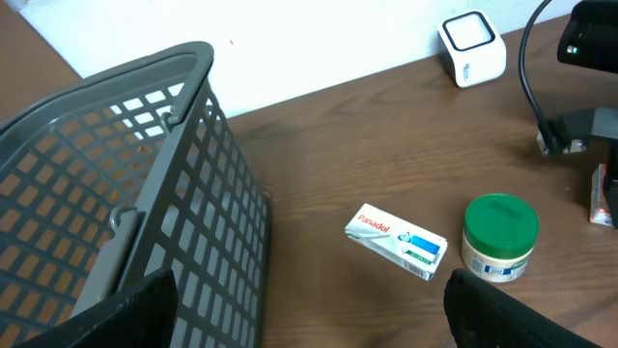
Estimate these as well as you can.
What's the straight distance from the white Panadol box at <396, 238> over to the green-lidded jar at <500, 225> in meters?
0.120 metres.
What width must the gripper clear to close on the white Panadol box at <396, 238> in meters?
0.052 metres.
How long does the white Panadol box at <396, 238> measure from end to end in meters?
0.120 metres.
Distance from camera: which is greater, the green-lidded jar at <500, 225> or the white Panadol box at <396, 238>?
The white Panadol box.
